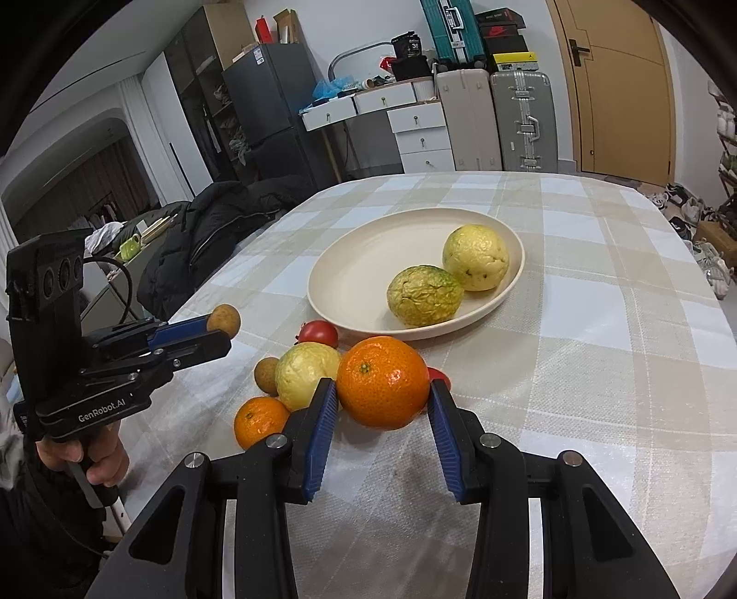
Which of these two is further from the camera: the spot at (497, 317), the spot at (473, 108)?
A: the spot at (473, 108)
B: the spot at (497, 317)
A
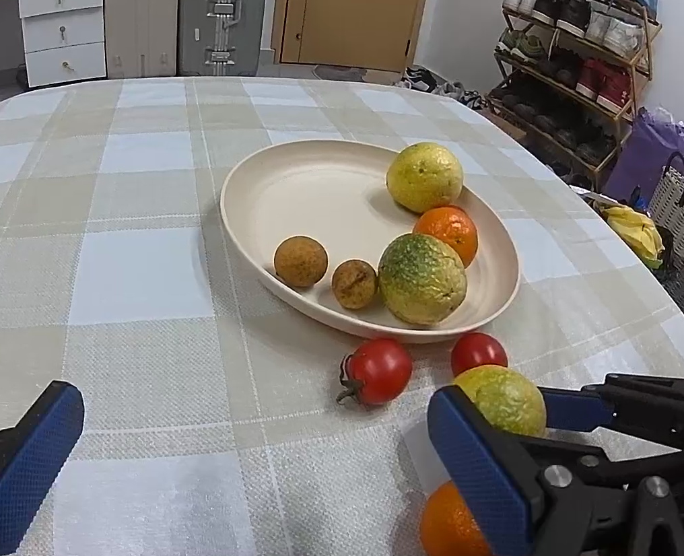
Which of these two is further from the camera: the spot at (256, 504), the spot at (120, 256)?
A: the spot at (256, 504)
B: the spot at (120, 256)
B
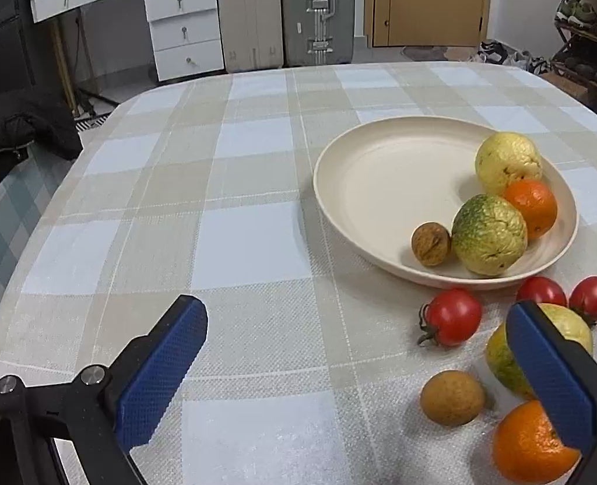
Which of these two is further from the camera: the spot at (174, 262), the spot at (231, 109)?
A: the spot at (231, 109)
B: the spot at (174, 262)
A
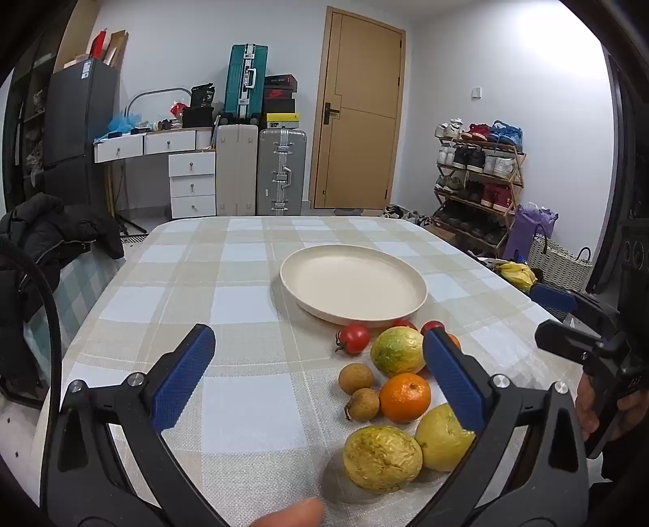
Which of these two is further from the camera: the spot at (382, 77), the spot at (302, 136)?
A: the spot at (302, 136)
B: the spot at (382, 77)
B
